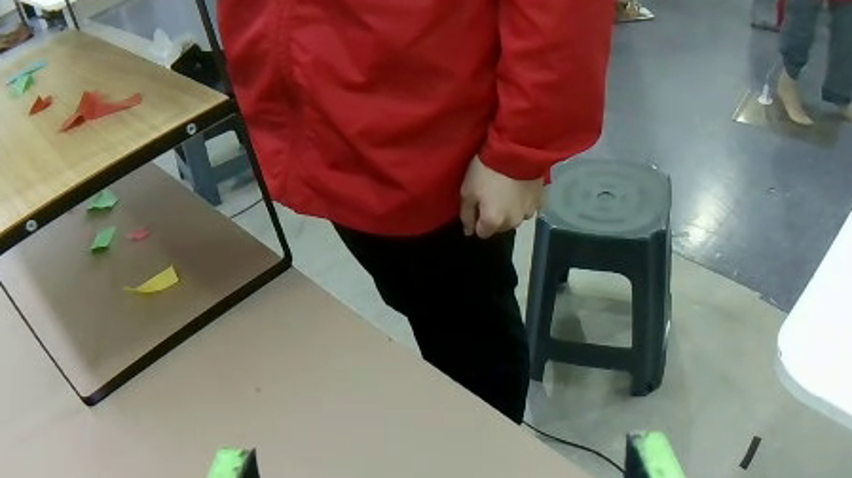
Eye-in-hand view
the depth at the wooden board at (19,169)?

About 450 mm

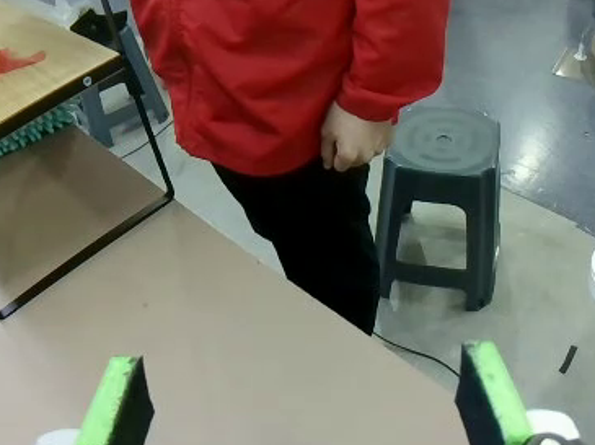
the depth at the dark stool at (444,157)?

About 1272 mm

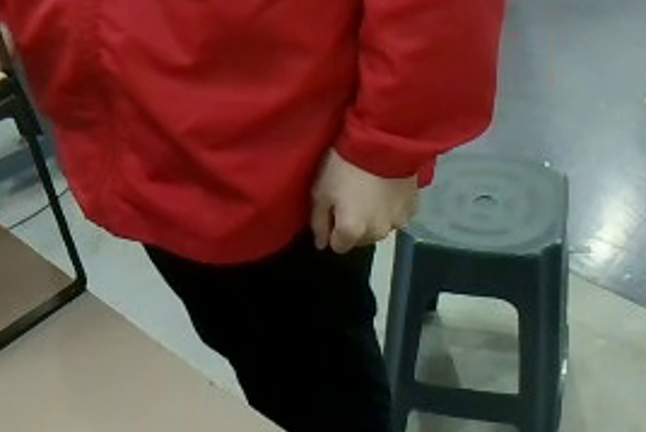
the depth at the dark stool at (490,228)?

About 1271 mm

